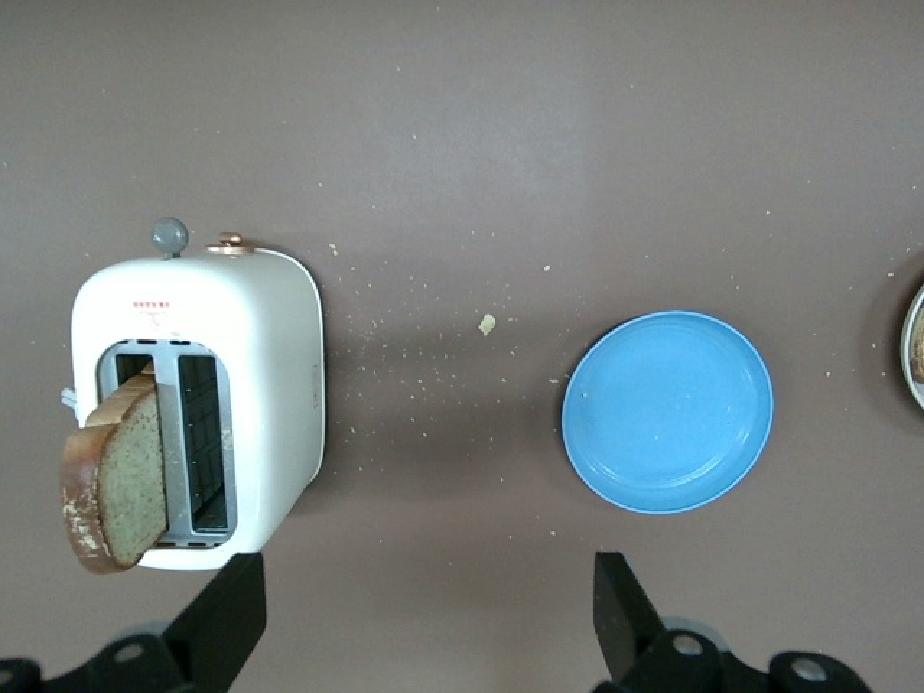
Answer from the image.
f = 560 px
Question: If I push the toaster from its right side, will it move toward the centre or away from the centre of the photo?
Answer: Away from the centre

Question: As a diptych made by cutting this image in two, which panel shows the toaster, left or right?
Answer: Left

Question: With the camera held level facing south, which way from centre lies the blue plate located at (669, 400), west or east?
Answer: West

